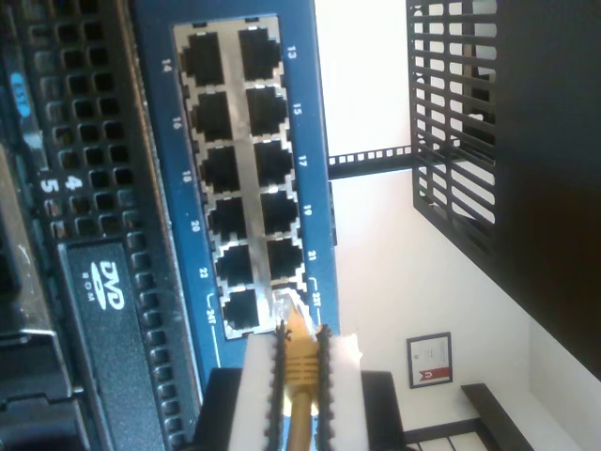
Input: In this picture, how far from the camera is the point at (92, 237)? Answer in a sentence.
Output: The point at (92, 237) is at a depth of 14.3 cm.
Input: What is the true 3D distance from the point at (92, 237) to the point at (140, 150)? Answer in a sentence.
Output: The direct distance between the point at (92, 237) and the point at (140, 150) works out to 2.5 cm.
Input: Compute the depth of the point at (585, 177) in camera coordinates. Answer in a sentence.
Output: From the lens, the point at (585, 177) is about 29.9 cm away.
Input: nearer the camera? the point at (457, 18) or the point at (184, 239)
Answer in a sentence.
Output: Between the point at (457, 18) and the point at (184, 239), the one closer to the camera is the point at (184, 239).
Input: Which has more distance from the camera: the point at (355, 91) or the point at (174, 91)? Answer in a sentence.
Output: When the point at (174, 91) and the point at (355, 91) are compared by camera distance, the farther is the point at (355, 91).
